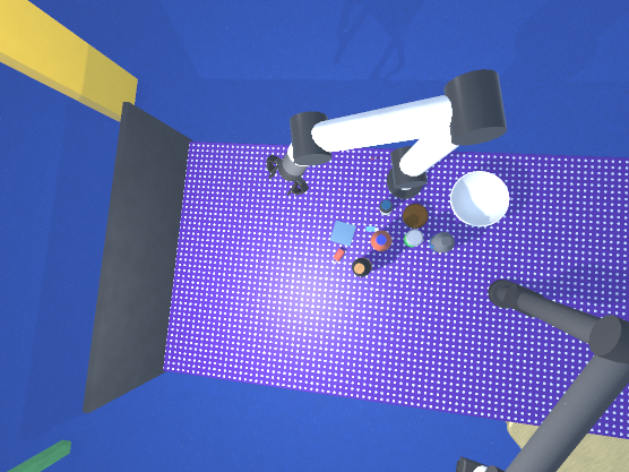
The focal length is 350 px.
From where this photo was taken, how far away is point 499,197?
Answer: About 112.1 centimetres
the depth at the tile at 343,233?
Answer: About 124.4 centimetres
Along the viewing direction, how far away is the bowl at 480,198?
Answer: About 116.0 centimetres
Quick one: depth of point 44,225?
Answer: About 222.3 centimetres
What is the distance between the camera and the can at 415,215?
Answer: About 116.9 centimetres
